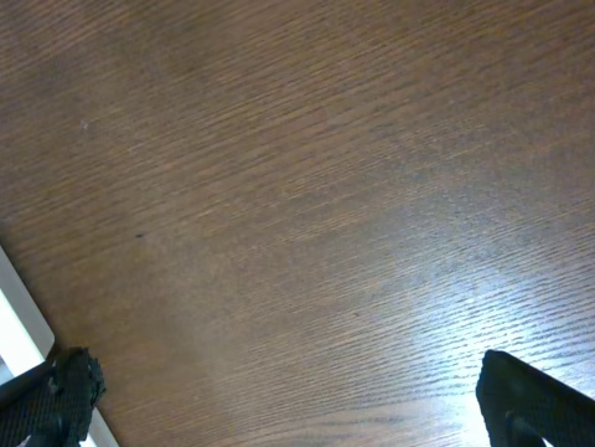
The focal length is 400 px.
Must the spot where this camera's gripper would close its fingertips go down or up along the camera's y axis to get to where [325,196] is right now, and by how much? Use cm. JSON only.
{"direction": "up", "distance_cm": 4.9}

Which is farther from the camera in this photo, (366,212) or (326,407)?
(326,407)

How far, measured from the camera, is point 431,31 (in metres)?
0.202

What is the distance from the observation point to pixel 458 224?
22.7cm

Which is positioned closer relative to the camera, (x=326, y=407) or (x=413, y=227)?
(x=413, y=227)

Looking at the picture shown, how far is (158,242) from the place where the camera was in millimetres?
228

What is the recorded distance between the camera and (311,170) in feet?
0.718

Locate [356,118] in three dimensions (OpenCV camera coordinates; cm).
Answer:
(3.1, -5.5, 21.2)

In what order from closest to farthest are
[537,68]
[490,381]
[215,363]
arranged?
[490,381]
[537,68]
[215,363]

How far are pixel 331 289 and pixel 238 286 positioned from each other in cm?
5.4

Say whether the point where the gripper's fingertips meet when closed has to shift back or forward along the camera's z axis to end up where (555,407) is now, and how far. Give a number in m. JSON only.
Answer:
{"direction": "back", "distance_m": 0.025}

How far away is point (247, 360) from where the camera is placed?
9.72 inches

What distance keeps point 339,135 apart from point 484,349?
156 millimetres

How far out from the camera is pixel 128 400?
0.831ft

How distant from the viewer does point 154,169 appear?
0.715 ft

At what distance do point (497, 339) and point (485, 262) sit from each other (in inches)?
1.99

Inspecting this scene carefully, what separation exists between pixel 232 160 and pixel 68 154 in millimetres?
90

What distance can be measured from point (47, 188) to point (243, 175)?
0.364 ft

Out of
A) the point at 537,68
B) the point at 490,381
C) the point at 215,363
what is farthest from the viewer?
the point at 215,363

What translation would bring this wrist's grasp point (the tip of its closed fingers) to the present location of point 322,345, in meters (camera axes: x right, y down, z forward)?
(0.019, 0.039, 0.150)

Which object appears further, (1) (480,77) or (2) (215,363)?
(2) (215,363)

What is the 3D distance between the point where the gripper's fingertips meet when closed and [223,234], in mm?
141

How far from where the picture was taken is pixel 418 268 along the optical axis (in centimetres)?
23.3

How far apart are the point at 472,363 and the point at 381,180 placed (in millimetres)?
128

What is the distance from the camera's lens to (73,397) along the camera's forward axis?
84 mm

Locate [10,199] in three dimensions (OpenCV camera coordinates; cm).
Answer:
(-16.3, -1.4, 22.1)

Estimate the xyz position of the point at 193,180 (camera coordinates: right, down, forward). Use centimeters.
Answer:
(-5.7, -2.4, 22.0)
